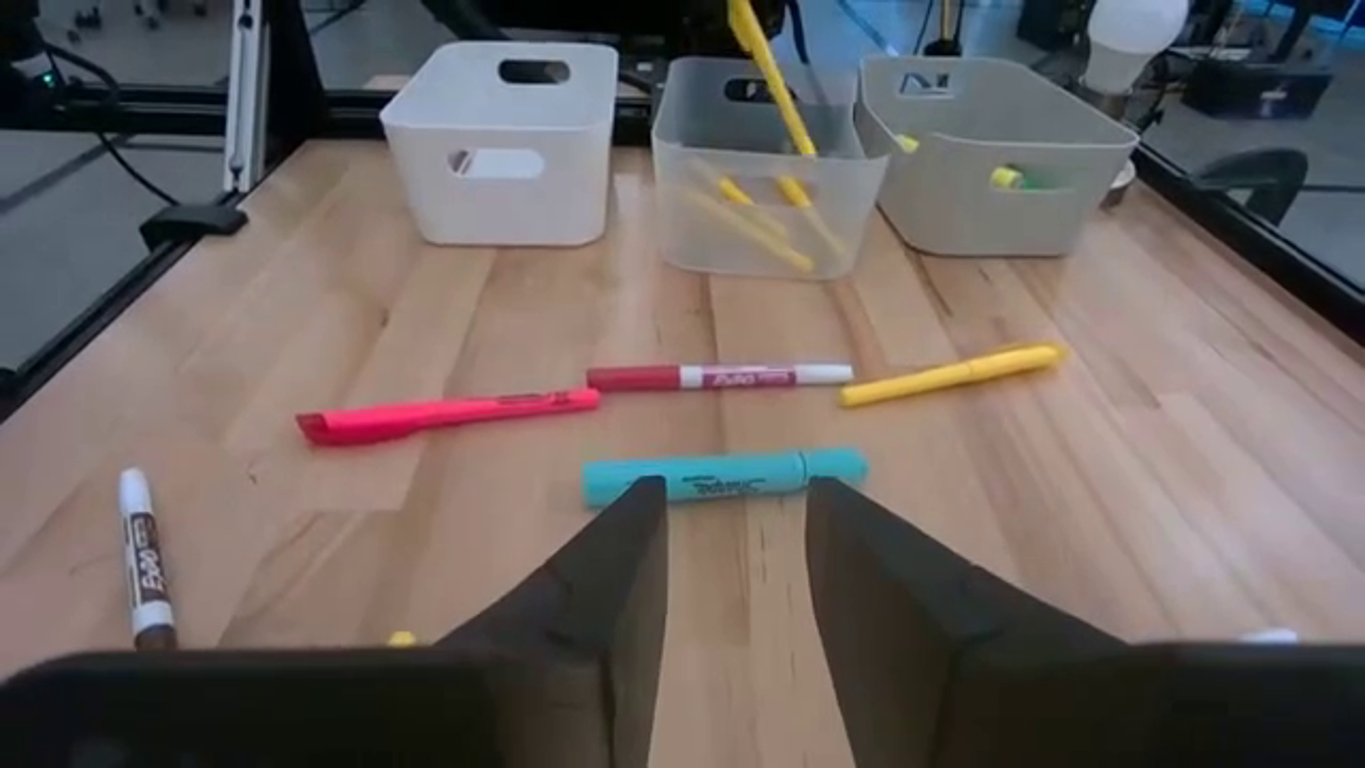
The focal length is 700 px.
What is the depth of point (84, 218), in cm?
211.1
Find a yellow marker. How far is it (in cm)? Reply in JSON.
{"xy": [1026, 359], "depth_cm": 36.6}
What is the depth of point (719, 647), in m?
0.243
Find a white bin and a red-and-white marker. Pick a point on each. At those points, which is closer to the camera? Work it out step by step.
White bin: pixel (500, 141), depth ≈ 40.3 cm
Red-and-white marker: pixel (647, 376), depth ≈ 34.5 cm
Depths: 34.5 < 40.3
Closer: red-and-white marker
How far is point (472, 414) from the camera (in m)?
0.321
